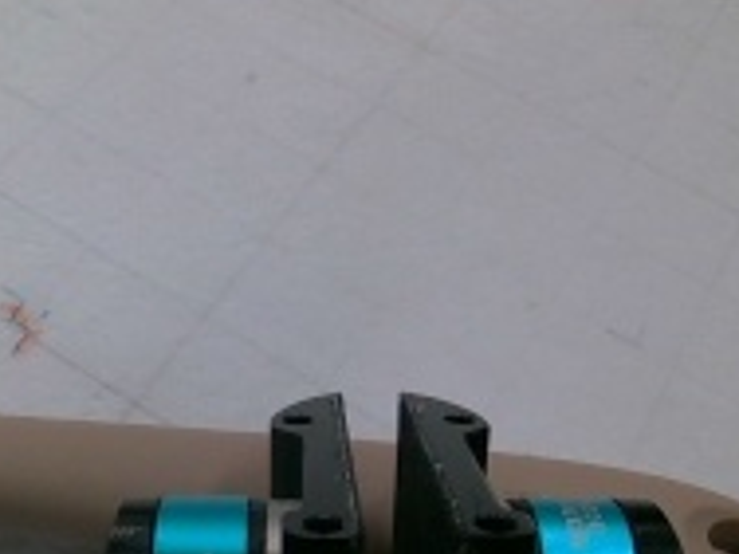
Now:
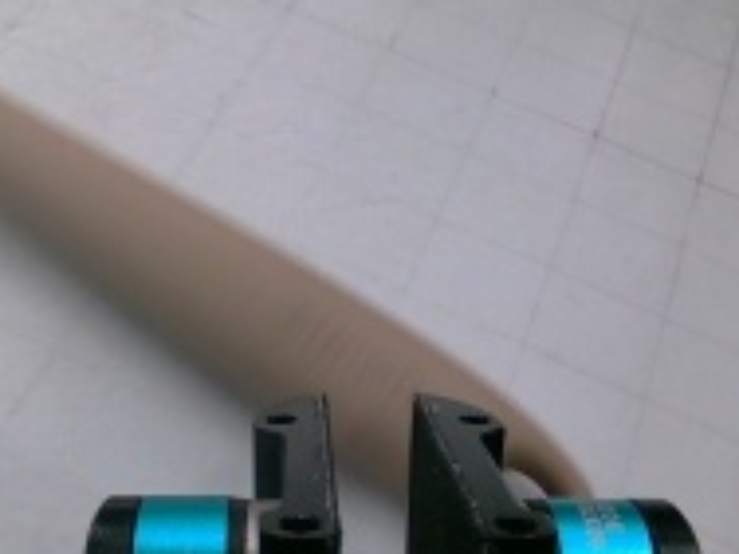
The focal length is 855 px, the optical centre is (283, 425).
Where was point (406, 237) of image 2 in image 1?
[675, 55]
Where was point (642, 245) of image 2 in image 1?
out of view
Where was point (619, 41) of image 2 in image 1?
out of view
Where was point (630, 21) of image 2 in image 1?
out of view
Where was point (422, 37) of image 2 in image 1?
out of view
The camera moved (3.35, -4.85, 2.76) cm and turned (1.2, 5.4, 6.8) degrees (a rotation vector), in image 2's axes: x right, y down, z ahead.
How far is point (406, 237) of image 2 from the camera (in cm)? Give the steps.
In image 1: (675, 55)
Lens distortion: small
Without the rotation = (675, 55) rotated by (-1.2, -5.4, -6.8) degrees = (536, 51)
Shift in y = 51 - 237 = -186 px
Pixels from centre = 51 - 425 = -374 px
Depth = (focal length * move down - pixels from centre * move ahead) / shift = (855 * (-4.85) - (-374) * 2.76) / (-186) = (-4146.75 - (-1032.24)) / (-186) = -3114.51 / (-186) = 16.7 cm
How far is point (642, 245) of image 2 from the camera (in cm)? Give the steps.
In image 1: out of view, so can't triangulate
Depth by eye ≈ 17.1 cm
